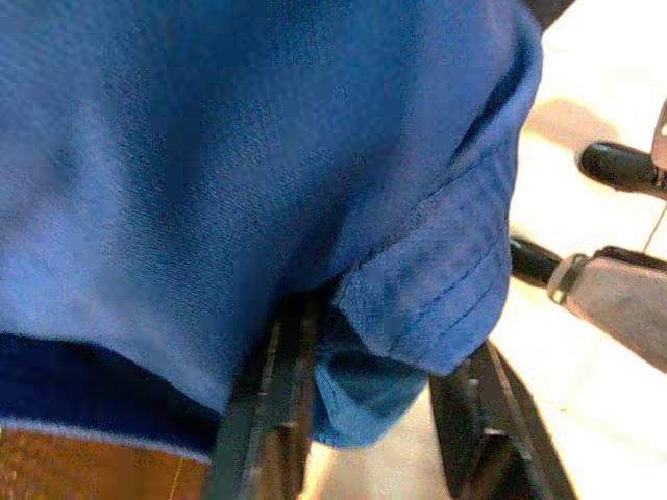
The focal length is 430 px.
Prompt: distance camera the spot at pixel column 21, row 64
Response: Around 61 millimeters.

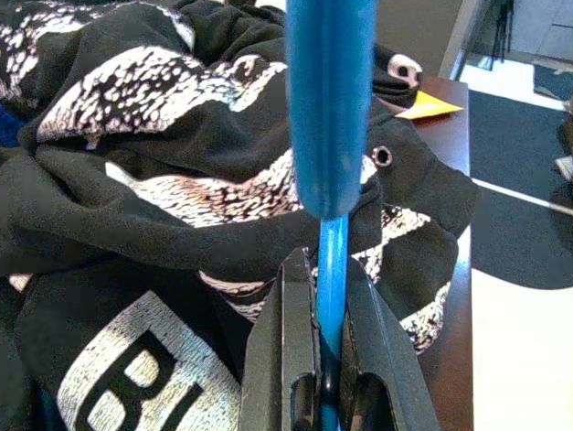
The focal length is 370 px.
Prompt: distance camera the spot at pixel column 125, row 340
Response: Around 121 millimeters.

